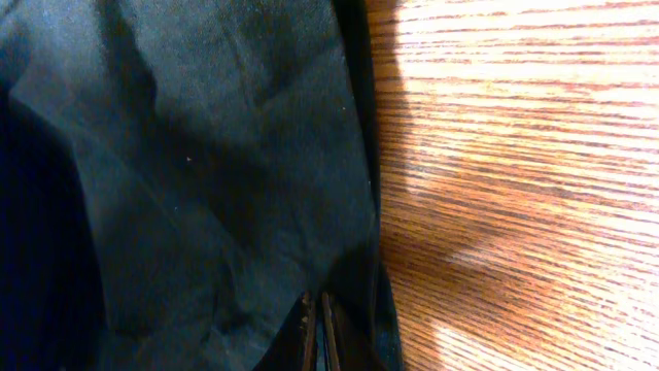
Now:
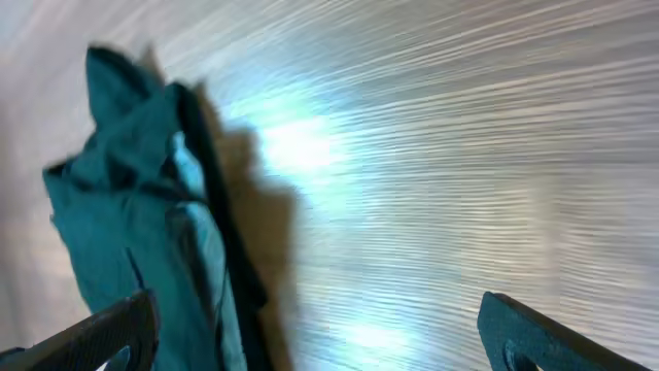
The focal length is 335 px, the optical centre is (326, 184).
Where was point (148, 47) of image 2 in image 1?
out of view
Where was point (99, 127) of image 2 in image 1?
out of view
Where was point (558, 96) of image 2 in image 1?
out of view
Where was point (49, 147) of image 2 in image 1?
out of view
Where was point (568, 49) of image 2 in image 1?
out of view
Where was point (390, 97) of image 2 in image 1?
out of view
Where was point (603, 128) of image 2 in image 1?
out of view
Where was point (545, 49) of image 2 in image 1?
out of view
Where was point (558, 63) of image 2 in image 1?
out of view
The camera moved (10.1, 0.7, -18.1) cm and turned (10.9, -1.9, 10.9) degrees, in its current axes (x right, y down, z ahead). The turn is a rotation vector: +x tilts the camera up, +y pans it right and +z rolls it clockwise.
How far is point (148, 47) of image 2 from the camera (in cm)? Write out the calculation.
In image 1: out of view, so can't triangulate
Depth ≈ 30.4 cm
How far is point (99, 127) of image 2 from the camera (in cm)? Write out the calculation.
In image 1: out of view, so can't triangulate
Depth ≈ 31.4 cm
